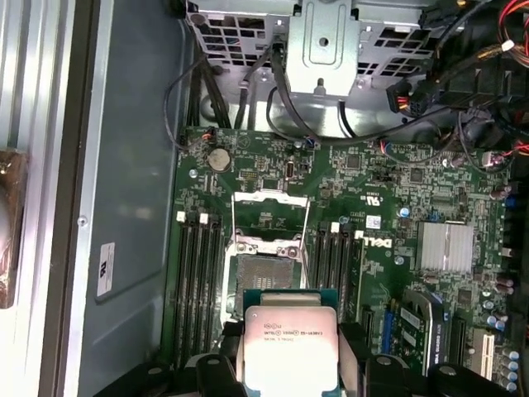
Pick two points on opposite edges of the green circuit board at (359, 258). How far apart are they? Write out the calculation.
Physical span ≈ 30.2 cm
Opposite edges: (170, 245), (501, 268)
Span in pixels = sqrt((501 - 170)^2 + (268 - 245)^2) = 332 px
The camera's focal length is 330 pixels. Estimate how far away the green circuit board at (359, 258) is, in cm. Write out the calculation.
Depth = focal length * physical span / span in pixels = 330 * 30.2 / 332 = 30.0 cm
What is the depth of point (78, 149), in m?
0.156
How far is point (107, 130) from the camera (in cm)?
18.1
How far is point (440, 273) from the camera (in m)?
0.294
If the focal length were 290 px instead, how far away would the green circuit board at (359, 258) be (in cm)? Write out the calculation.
Depth = focal length * physical span / span in pixels = 290 * 30.2 / 332 = 26.4 cm
